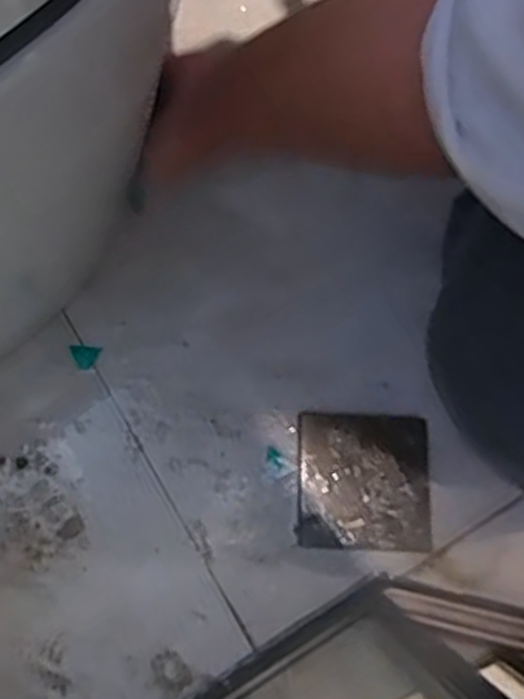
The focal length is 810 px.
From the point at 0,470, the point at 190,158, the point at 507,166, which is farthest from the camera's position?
the point at 0,470

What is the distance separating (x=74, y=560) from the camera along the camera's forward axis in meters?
0.584

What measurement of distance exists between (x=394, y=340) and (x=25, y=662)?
13.27 inches

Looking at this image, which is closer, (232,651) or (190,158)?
(190,158)

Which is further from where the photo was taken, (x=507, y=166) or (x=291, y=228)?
(x=291, y=228)

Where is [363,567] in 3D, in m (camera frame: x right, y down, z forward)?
(0.066, 0.143, 0.598)

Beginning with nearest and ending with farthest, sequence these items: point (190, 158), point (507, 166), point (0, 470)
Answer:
1. point (507, 166)
2. point (190, 158)
3. point (0, 470)

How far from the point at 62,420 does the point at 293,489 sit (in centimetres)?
17.0

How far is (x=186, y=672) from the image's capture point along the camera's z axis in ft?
1.918

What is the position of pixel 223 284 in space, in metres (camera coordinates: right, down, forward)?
(-0.030, -0.050, 0.618)

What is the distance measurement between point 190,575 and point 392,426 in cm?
17.3

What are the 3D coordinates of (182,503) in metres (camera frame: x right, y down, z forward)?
(-0.058, 0.106, 0.596)

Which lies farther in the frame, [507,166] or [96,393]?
[96,393]

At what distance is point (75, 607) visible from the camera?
1.909ft

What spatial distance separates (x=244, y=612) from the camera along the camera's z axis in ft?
1.941

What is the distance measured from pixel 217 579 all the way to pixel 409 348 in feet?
0.687

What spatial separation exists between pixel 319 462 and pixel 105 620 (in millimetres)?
181

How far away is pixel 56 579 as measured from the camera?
0.582 metres

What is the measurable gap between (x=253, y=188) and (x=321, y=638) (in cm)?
31.0

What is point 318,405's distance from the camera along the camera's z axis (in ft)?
1.993

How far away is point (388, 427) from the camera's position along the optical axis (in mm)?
601

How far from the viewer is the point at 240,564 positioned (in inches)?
23.42

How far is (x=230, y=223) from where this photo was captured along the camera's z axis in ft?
2.030
